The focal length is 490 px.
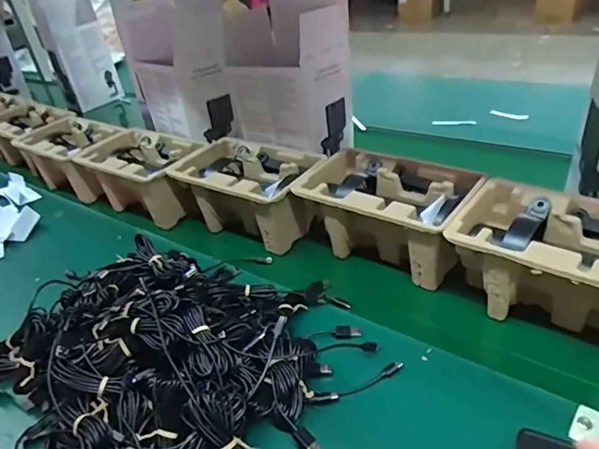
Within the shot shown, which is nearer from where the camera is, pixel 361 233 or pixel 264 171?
pixel 361 233

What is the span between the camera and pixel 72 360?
50.6 cm

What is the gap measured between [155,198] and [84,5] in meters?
1.21

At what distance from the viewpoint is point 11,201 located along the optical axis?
996 millimetres

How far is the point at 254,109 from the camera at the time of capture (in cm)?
80.2

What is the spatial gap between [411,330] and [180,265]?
308mm

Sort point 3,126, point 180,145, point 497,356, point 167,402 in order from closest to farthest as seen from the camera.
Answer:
1. point 167,402
2. point 497,356
3. point 180,145
4. point 3,126

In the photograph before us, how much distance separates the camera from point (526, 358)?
0.55m

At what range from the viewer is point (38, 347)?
52.0 centimetres

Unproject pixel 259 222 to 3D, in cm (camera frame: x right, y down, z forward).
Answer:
(-5.8, -0.3, 70.9)

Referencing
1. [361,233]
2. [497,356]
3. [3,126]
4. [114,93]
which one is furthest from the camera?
[114,93]

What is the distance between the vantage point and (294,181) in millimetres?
689

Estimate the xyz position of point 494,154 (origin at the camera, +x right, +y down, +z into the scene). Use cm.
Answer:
(42.7, -15.4, 106.8)

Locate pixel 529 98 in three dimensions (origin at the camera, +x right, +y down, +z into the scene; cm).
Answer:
(47.4, -26.1, 100.7)

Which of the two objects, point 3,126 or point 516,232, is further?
point 3,126

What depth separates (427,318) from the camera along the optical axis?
62.0 centimetres

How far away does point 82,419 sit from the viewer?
44.6 cm

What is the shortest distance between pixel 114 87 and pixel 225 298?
49.14 inches

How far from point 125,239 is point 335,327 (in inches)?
17.76

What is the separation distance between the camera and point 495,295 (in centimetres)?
54.4

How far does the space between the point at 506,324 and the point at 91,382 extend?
46.1 cm

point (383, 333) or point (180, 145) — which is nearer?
point (383, 333)

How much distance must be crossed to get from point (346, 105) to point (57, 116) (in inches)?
27.73
